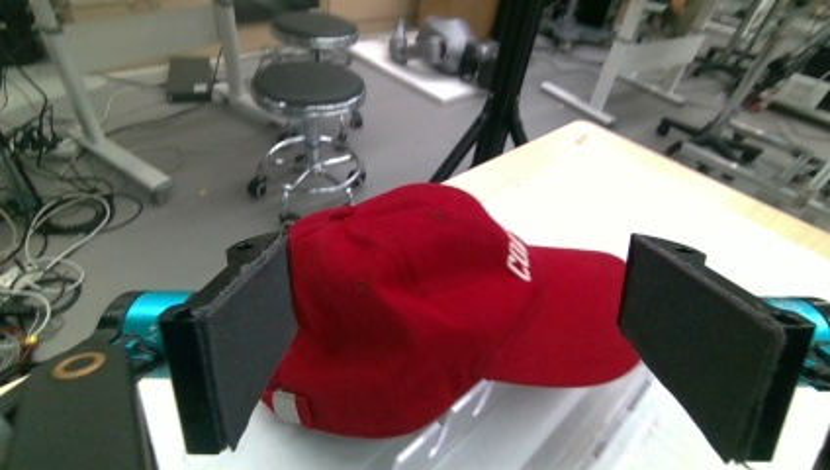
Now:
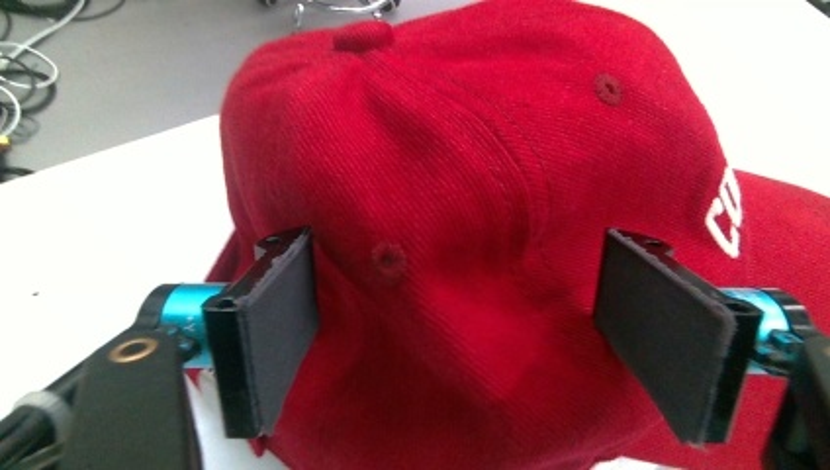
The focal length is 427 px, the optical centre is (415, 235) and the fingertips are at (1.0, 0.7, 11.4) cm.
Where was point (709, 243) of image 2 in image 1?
[512, 274]
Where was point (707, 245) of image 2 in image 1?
[511, 275]
